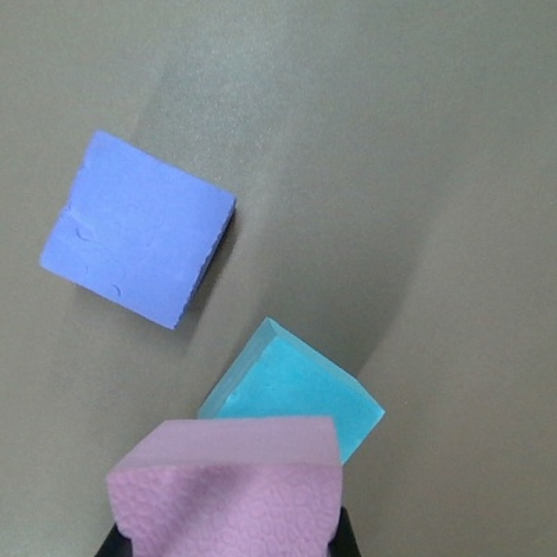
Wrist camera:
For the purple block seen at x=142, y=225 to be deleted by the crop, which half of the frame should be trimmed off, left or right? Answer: Left.
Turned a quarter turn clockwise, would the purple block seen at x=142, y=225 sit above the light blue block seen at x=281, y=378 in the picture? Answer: Yes.
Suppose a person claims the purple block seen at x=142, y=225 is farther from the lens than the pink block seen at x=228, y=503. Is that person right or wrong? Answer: Right.
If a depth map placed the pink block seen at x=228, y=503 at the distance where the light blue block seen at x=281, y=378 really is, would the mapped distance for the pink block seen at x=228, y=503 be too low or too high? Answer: Too high.
